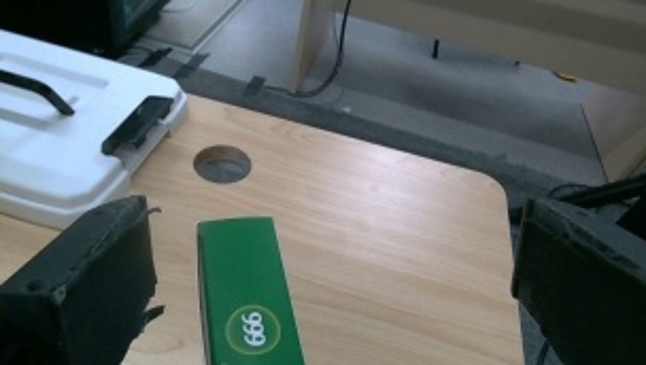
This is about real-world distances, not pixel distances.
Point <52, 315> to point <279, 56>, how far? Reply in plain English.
Somewhere around 1.82 m.
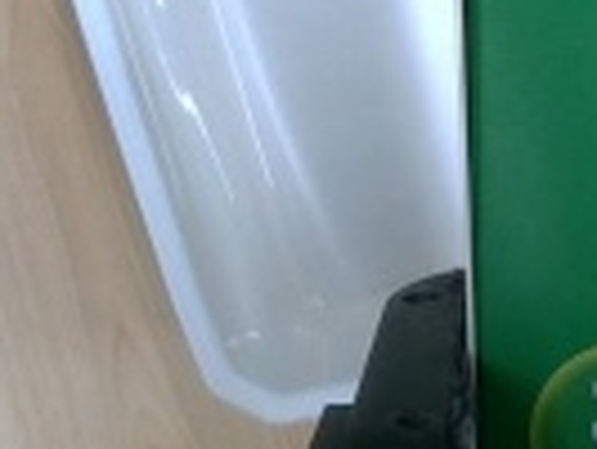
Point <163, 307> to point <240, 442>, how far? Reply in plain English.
Somewhere around 0.06 m.
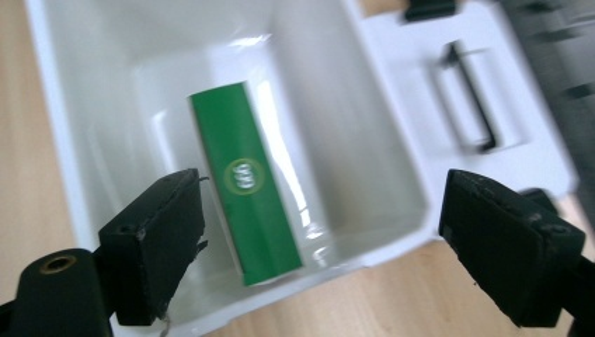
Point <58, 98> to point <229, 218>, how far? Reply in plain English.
Somewhere around 0.11 m.
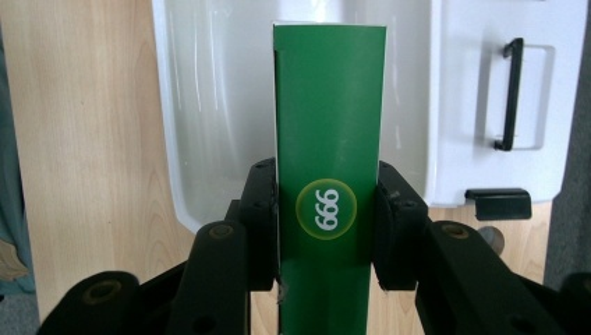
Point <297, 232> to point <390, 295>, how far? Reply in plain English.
Somewhere around 0.33 m.
